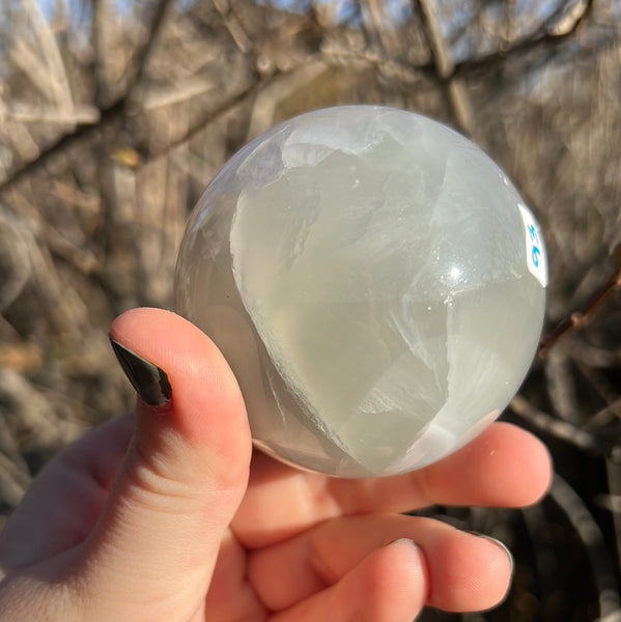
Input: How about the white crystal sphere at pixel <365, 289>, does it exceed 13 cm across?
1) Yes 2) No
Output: 2
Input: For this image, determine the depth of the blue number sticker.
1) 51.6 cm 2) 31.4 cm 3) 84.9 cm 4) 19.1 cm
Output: 4
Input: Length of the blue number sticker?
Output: 1.6 cm.
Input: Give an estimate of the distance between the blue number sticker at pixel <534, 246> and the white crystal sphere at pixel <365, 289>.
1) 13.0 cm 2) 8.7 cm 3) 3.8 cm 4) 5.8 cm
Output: 3
